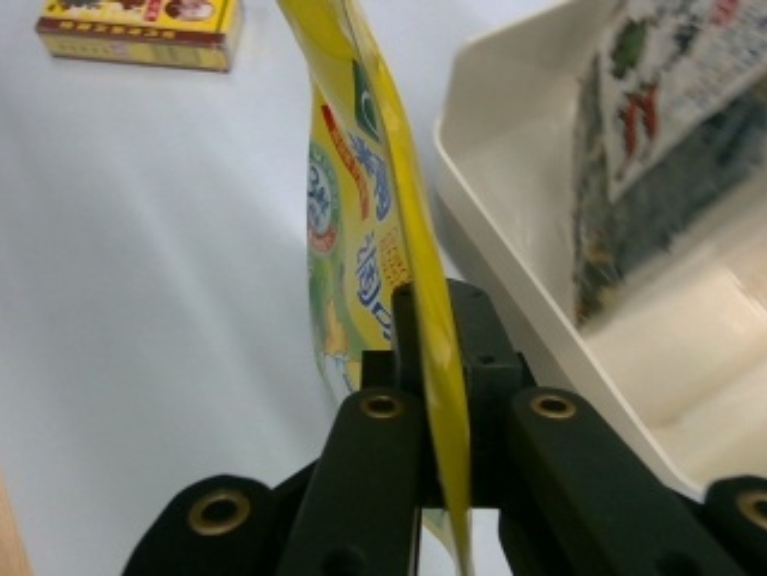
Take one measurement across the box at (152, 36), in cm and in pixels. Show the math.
Actual size ≈ 12.6 cm
Opposite edges: (39, 36), (236, 36)
Size in the image = 236 − 39 = 197 px
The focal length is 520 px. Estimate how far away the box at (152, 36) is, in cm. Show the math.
Distance = focal length × actual size / size in the image = 520 × 12.6 / 197 = 33.3 cm
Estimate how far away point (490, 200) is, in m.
0.313
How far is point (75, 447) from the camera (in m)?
0.254
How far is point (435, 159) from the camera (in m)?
0.328
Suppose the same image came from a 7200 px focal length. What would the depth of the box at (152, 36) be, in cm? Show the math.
Distance = focal length × actual size / size in the image = 7200 × 12.6 / 197 = 460.5 cm
